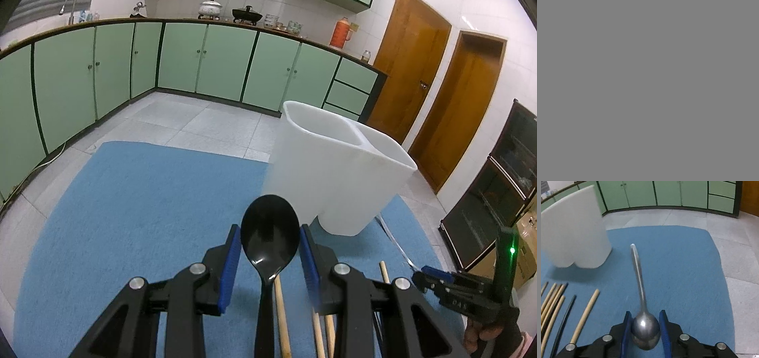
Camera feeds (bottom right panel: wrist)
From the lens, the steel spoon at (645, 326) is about 10.3 centimeters away.
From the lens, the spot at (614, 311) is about 13.4 centimeters away.
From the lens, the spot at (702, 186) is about 124.4 centimeters away.
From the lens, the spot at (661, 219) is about 145.1 centimeters away.
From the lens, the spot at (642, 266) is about 17.9 centimeters away.
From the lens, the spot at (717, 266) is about 16.0 centimeters away.
